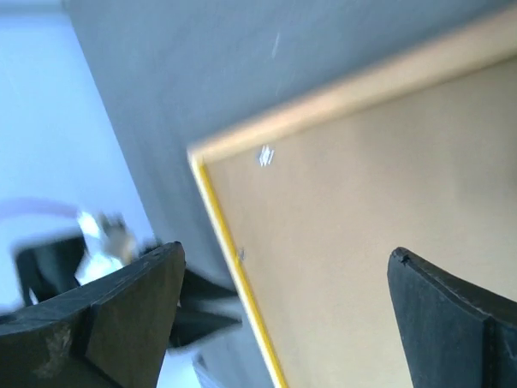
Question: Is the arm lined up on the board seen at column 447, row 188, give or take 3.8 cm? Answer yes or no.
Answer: No.

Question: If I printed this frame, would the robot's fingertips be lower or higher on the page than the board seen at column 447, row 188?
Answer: Lower.

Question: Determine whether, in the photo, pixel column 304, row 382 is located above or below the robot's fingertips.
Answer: Below.

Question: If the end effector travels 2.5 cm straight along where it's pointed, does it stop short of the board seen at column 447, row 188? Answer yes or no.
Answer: Yes.

